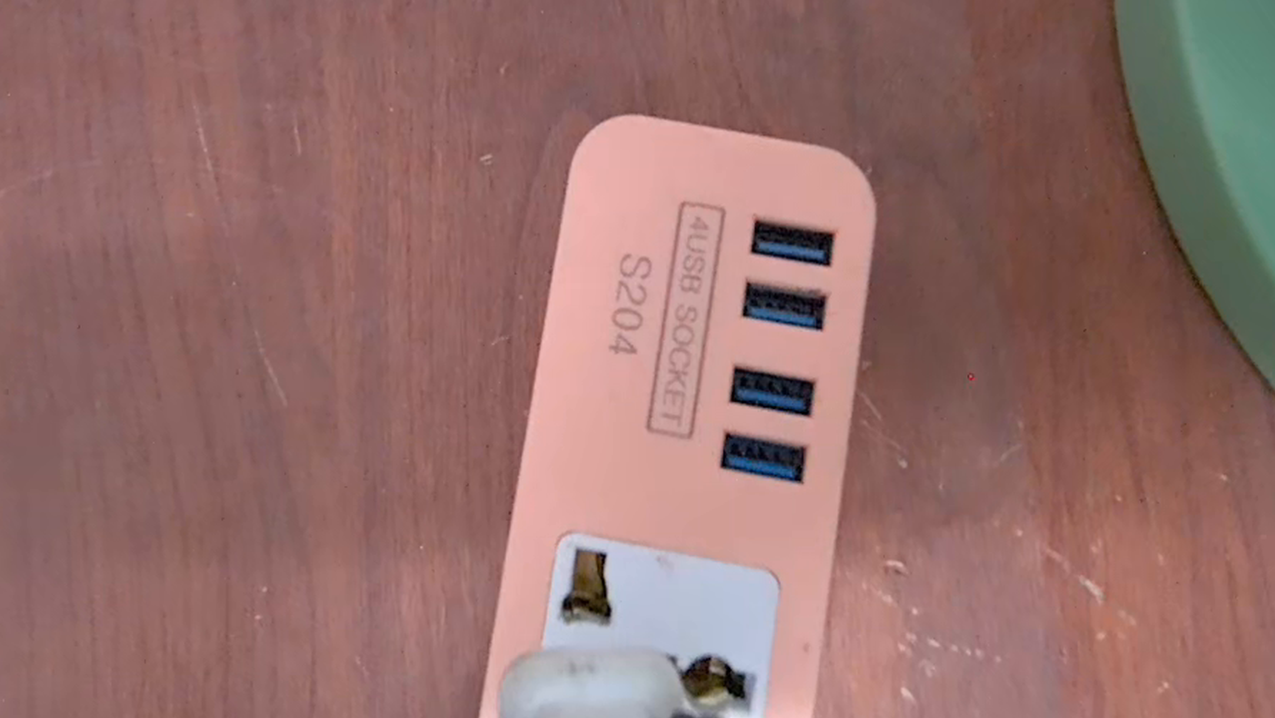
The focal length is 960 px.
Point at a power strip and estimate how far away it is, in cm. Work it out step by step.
Pixel: (678, 498)
Edges: (523, 453), (840, 501)
Apparent size = √((840 - 523)² + (501 - 453)²) = 321 px
Physical size ≈ 6.0 cm
Distance = focal length · physical size / apparent size = 960 · 6.0 / 321 = 17.9 cm
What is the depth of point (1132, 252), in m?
0.185
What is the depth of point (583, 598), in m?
0.178
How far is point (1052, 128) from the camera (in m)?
0.189
